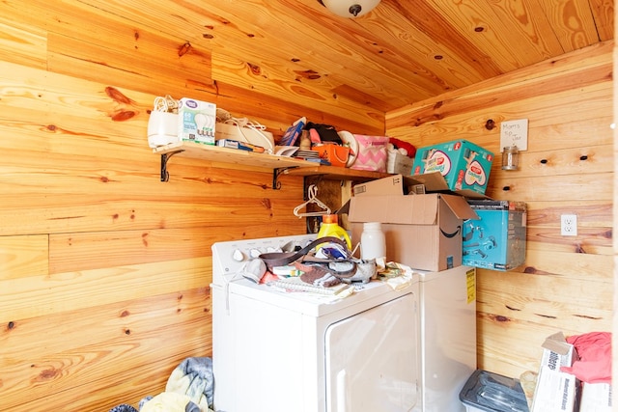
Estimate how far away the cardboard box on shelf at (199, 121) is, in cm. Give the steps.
Endpoints: (198, 100), (198, 143)
Physical size ~ 16.8 cm
Apparent size = 143 - 100 = 43 px
Focal length ~ 320 px
Distance from the camera = focal length * physical size / apparent size = 320 * 16.8 / 43 = 125.0 cm
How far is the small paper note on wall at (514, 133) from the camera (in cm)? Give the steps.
Endpoints: (521, 118), (521, 151)
Physical size ~ 18.4 cm
Apparent size = 151 - 118 = 33 px
Distance from the camera = focal length * physical size / apparent size = 320 * 18.4 / 33 = 178.4 cm
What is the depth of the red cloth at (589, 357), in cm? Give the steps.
Endpoints: (591, 332), (591, 383)
Physical size ~ 18.9 cm
Apparent size = 383 - 332 = 51 px
Distance from the camera = focal length * physical size / apparent size = 320 * 18.9 / 51 = 118.6 cm
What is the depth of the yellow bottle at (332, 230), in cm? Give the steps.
Endpoints: (317, 234), (351, 246)
Physical size ~ 17.7 cm
Apparent size = sqrt((351 - 317)**2 + (246 - 234)**2) = 36 px
Distance from the camera = focal length * physical size / apparent size = 320 * 17.7 / 36 = 157.3 cm
